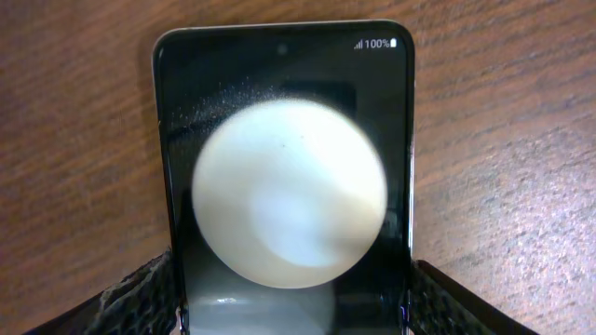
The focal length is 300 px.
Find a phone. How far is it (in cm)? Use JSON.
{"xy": [338, 64], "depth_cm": 8.1}
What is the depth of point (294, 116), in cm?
8.2
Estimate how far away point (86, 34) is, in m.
0.091
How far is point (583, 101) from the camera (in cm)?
9.3
